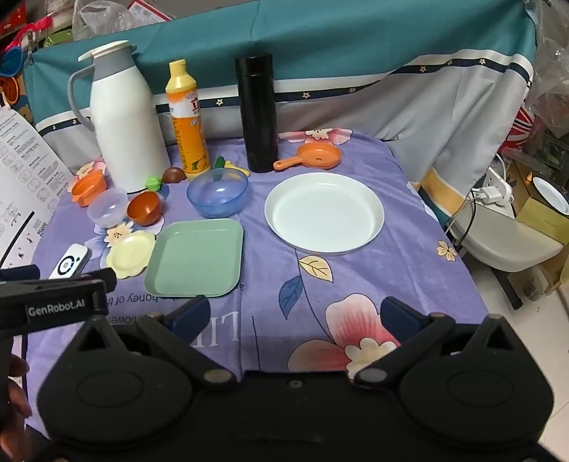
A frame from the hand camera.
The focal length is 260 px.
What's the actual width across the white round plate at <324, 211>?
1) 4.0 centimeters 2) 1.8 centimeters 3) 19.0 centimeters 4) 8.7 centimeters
3)
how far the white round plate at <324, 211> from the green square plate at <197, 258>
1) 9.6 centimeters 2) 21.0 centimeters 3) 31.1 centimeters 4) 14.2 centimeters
2)
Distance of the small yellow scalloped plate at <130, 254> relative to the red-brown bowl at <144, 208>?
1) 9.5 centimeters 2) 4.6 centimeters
1)
